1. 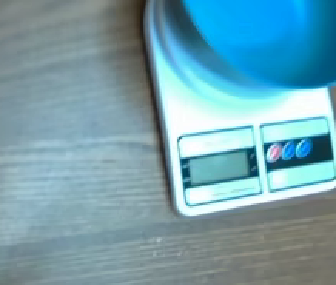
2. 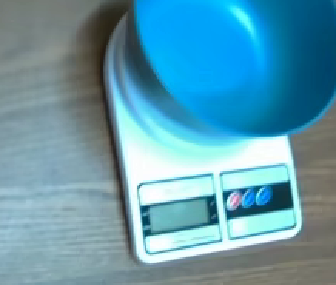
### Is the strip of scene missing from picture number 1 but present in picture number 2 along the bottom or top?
Top

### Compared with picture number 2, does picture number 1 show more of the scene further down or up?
Down

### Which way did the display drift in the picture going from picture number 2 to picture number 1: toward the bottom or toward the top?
Toward the top

